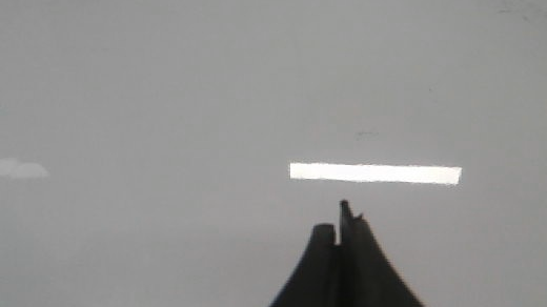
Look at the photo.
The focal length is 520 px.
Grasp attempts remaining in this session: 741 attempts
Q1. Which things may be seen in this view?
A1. Plain grey surface, bright white strip, dark gripper tips, faint pale patch

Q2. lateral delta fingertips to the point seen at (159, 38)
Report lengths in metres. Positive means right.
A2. -0.124

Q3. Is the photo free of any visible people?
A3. Yes, no people are visible in the photo.

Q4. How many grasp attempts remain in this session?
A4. There are 741 attempts remaining in this session.

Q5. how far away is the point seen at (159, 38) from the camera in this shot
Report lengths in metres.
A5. 0.356

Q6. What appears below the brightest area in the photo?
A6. A dark, pointed object, likely the gripper, appears below the brightest area.

